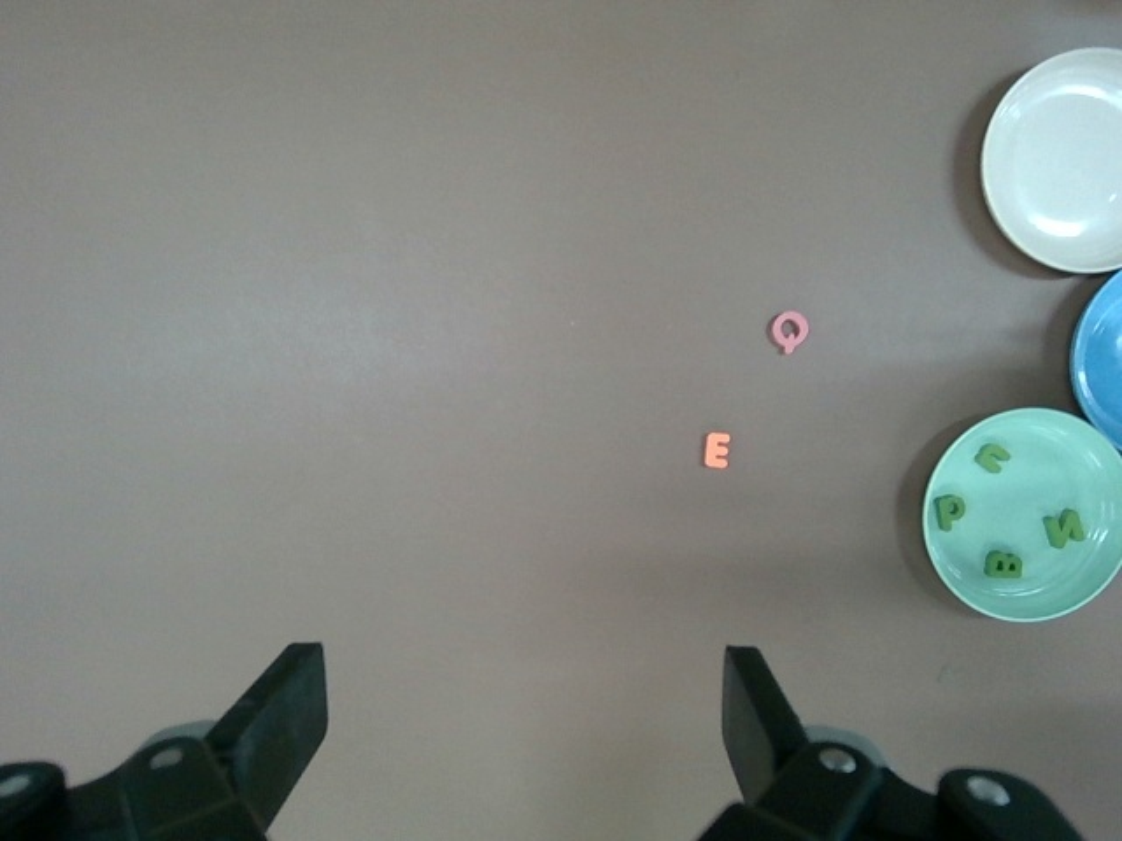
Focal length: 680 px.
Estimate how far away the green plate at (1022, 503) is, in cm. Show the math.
True size ≈ 19.8 cm
Opposite edges: (1022, 409), (1022, 621)
Size in pixels = 621 - 409 = 212 px
Distance = focal length · true size / size in pixels = 680 · 19.8 / 212 = 63.5 cm
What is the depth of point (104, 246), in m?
0.622
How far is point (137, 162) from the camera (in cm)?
62.0
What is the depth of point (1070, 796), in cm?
66.1
